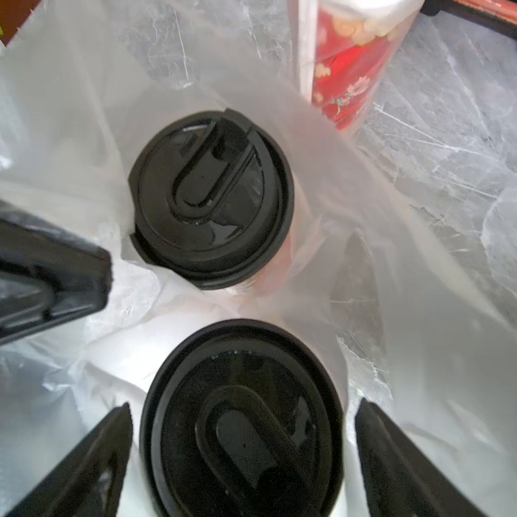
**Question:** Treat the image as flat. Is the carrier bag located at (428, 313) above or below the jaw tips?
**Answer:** Above.

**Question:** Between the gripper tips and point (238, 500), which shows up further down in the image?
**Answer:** Point (238, 500).

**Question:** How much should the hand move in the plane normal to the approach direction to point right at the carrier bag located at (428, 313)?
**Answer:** Right 7.3 inches and down 3.3 inches.

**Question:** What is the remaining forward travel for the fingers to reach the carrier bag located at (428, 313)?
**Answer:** 6.7 inches.

